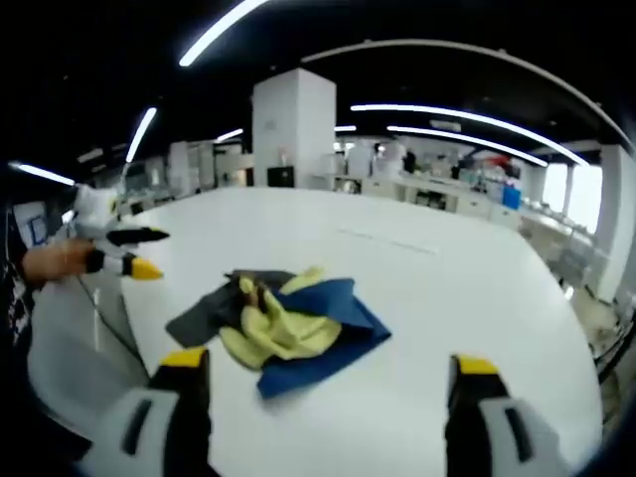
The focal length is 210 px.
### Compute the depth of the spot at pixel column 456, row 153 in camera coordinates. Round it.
16 feet

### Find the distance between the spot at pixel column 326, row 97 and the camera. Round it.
9 feet

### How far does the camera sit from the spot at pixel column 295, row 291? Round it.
1 foot

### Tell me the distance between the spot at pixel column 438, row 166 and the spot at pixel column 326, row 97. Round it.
12 feet

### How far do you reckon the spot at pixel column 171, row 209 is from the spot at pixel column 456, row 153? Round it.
23 feet

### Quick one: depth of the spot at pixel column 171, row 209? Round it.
4 feet

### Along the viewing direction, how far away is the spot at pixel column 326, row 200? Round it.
3 feet

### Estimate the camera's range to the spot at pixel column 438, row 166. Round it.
16 feet

